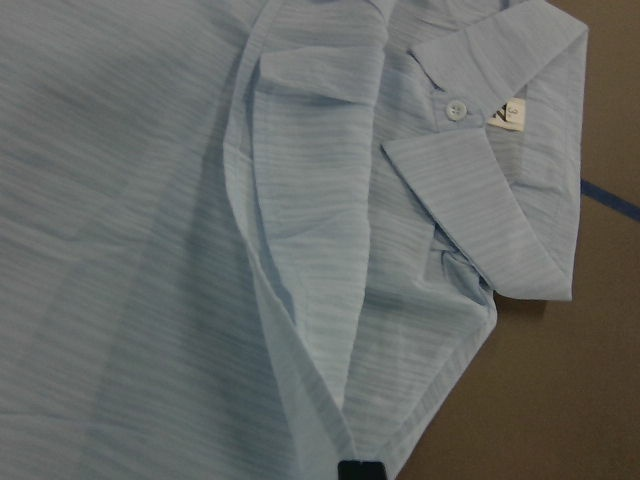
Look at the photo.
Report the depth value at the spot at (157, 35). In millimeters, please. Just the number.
232
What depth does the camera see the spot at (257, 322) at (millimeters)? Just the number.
204
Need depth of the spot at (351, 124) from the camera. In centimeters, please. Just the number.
23.9
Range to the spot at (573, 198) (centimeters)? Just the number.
26.4
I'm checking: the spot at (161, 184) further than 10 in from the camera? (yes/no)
no
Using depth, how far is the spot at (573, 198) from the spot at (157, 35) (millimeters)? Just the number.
242
